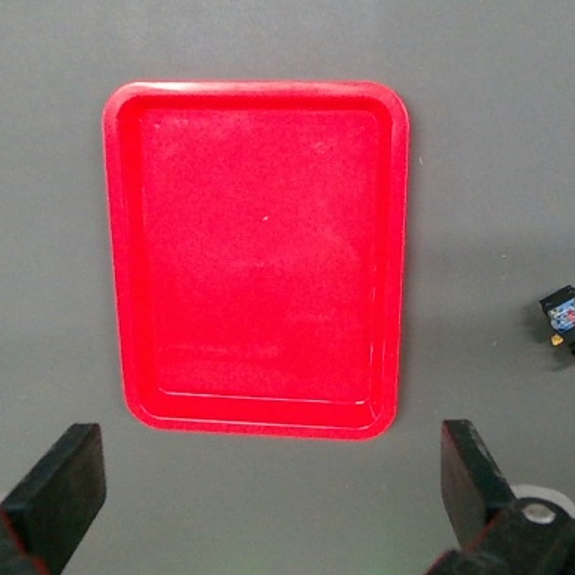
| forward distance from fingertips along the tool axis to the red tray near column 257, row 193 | 37.8 centimetres |
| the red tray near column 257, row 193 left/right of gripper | left |
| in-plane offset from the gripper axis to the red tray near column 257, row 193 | left by 3.9 centimetres, then up by 7.3 centimetres |
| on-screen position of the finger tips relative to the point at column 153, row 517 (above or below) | above |
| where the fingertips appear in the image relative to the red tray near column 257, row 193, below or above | below |
